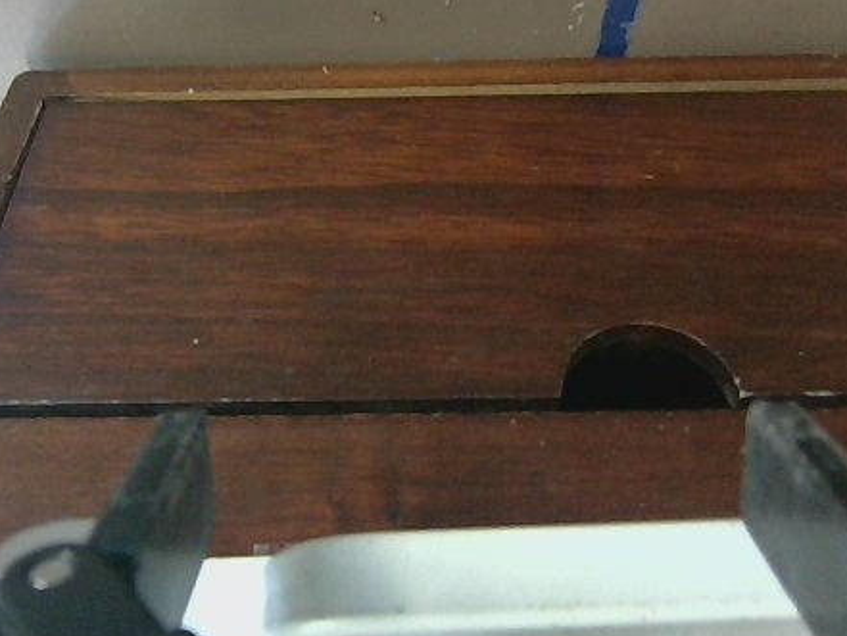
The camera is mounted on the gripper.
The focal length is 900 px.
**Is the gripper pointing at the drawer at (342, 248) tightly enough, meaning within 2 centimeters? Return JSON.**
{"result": false}

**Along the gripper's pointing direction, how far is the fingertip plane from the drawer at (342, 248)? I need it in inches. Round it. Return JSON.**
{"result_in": 3}

